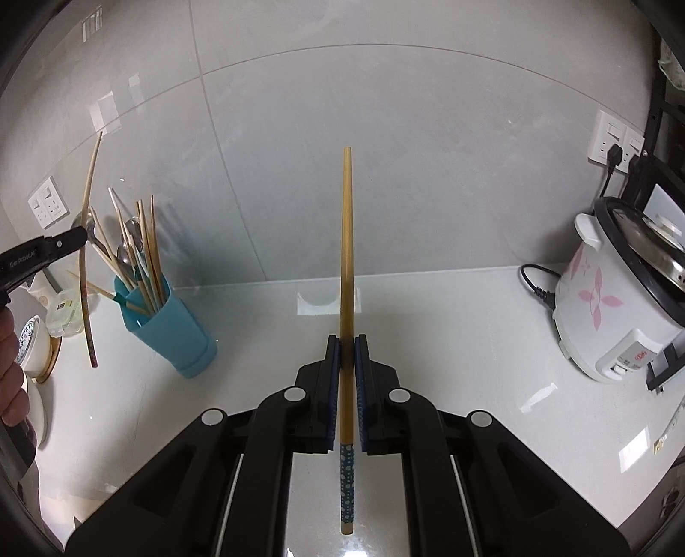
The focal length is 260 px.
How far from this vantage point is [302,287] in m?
0.432

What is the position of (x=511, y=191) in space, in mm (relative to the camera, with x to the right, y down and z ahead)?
(233, -126, 313)

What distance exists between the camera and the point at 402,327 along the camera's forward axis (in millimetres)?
372

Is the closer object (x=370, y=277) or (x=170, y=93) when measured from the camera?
(x=170, y=93)

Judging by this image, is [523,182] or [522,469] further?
[523,182]

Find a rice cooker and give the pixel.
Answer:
[617, 300]

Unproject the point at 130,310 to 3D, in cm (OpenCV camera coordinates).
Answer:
(-30.8, 4.5, 27.5)

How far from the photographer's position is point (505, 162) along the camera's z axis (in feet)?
0.917

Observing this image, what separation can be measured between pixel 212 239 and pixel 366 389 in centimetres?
36.9

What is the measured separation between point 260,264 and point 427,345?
0.938ft

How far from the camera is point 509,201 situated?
32.6cm

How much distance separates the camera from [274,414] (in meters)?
0.070

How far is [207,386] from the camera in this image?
318 mm

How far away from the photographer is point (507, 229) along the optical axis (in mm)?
365

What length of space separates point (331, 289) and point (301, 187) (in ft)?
0.579

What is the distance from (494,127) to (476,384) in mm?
328

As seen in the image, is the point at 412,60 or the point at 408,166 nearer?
the point at 412,60

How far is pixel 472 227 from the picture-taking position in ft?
1.194

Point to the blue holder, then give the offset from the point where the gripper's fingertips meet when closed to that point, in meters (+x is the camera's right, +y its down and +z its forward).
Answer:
(169, 325), offset (-0.220, 0.020, 0.135)

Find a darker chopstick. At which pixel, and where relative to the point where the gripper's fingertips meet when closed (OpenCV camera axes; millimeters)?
(348, 239), offset (-2, -59, 20)
